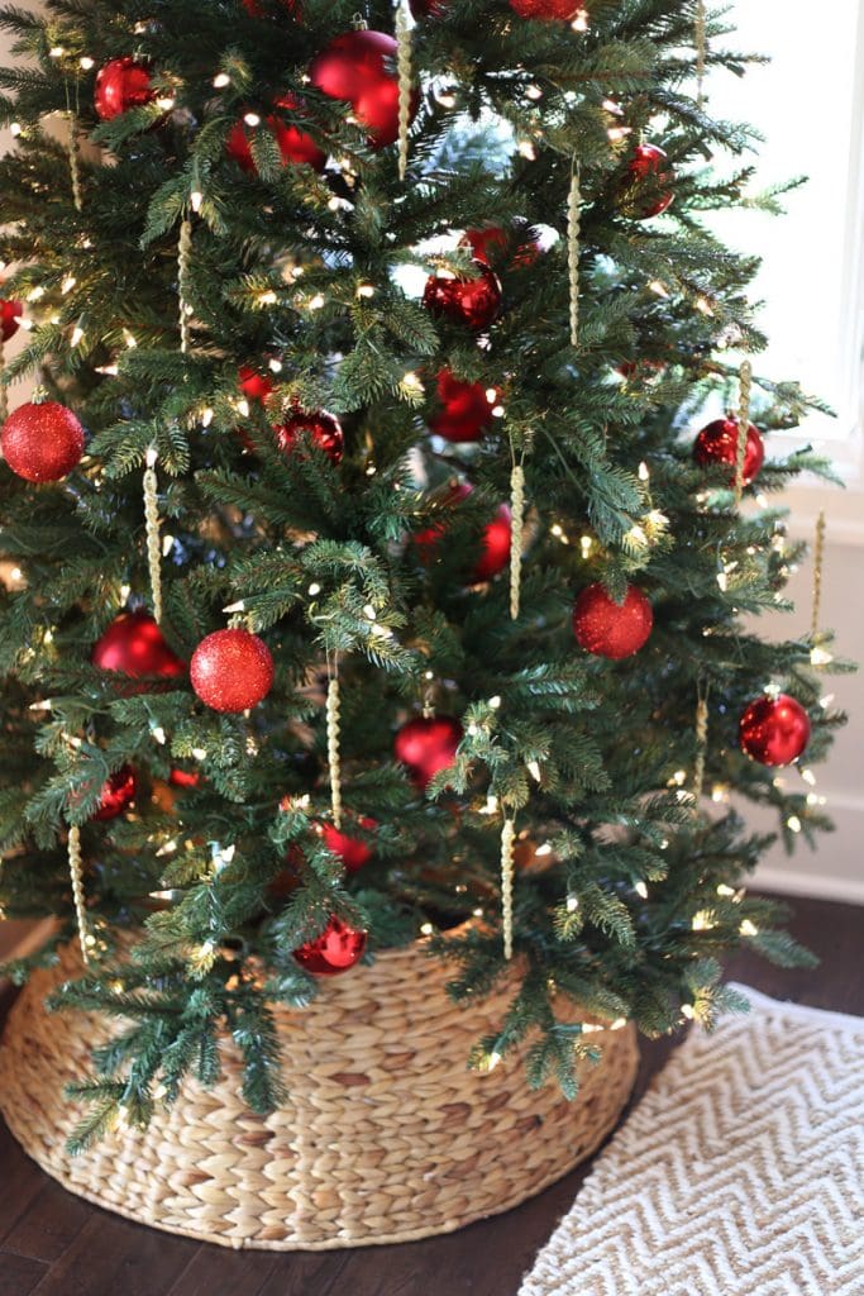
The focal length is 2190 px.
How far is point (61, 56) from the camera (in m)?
1.964
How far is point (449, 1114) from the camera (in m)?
2.229
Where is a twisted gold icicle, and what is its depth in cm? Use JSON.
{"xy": [574, 253], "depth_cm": 190.5}
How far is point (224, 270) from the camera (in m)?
1.963
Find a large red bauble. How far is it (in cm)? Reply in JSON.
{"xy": [364, 81], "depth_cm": 186.6}
